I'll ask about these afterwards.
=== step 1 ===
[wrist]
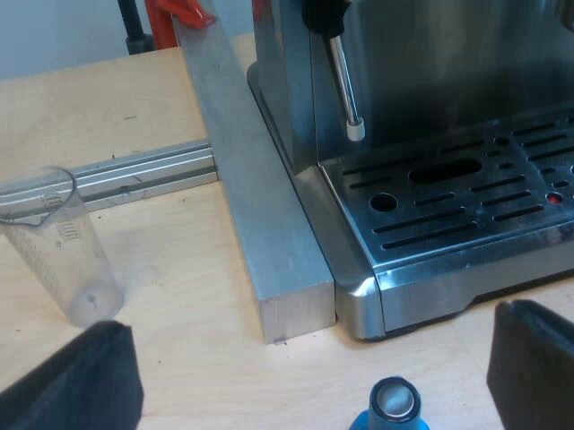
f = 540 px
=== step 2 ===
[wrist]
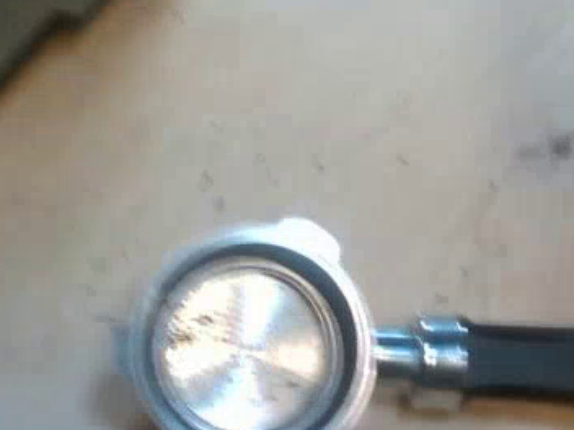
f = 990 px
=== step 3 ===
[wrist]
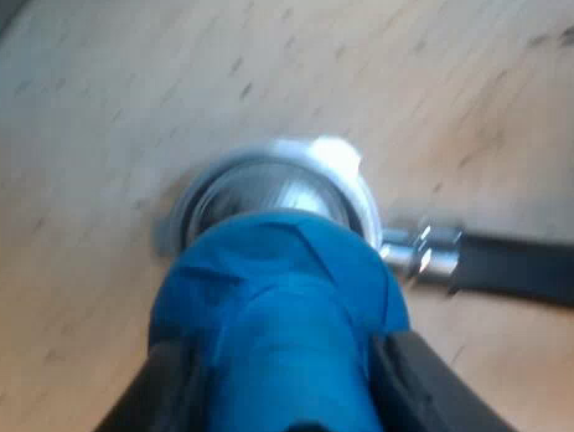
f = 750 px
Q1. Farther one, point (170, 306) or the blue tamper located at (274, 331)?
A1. Point (170, 306).

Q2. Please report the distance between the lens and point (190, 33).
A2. 24.8 centimetres.

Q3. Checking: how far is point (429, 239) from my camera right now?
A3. 25.1 centimetres.

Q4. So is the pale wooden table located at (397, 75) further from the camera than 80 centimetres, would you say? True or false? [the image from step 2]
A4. False.

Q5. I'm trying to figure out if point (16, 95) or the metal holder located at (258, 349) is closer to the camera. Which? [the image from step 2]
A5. The metal holder located at (258, 349).

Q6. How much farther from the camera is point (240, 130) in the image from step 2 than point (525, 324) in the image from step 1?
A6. 21.9 centimetres.

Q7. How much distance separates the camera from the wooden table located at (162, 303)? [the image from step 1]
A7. 40.9 centimetres.

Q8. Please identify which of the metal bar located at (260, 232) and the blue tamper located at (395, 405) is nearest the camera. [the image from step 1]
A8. The blue tamper.

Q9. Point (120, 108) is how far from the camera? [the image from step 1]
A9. 60.5 centimetres.

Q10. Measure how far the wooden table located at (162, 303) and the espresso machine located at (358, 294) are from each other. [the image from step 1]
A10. 15.7 centimetres.

